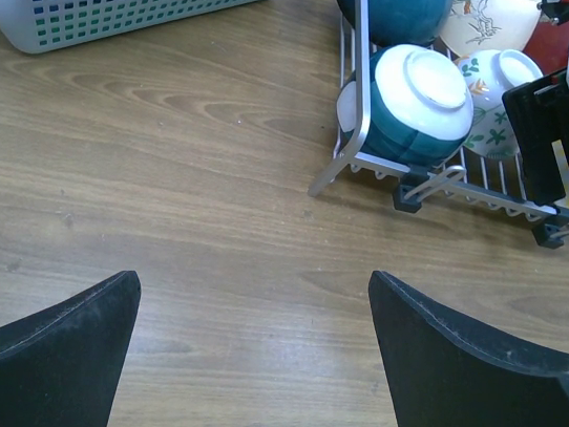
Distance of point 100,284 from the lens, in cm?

12.6 cm

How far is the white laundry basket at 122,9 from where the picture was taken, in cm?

33.6 cm

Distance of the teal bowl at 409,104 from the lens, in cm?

31.6 cm

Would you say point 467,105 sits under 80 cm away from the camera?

yes

